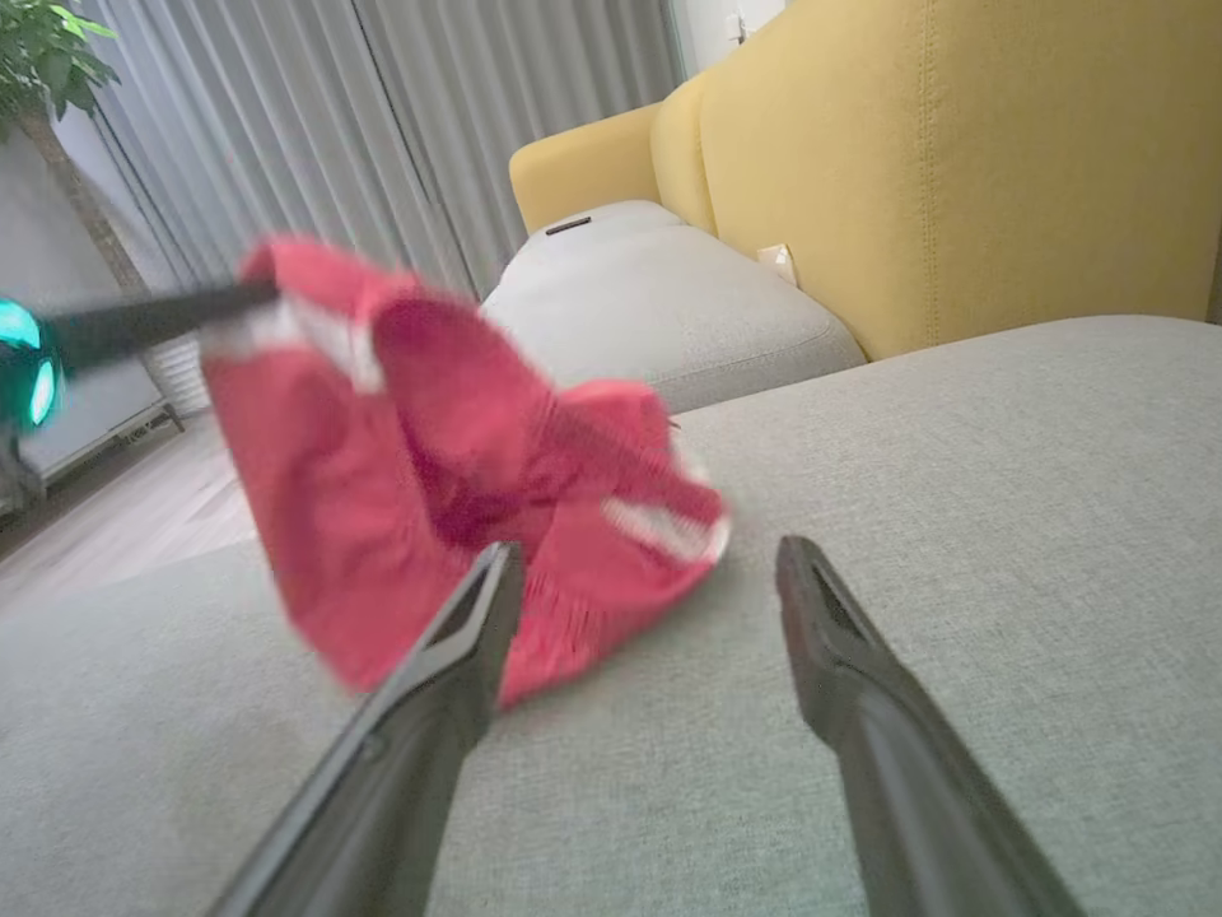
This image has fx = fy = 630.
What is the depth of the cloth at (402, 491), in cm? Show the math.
Physical size ≈ 19.6 cm
Endpoints: (212, 402), (663, 613)
Size in pixels = √((663 - 212)² + (613 - 402)²) = 498 px
Depth = focal length × physical size / size in pixels = 630 × 19.6 / 498 = 24.8 cm
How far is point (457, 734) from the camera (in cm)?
8.1
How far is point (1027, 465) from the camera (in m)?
0.29
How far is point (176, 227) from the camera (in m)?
3.46
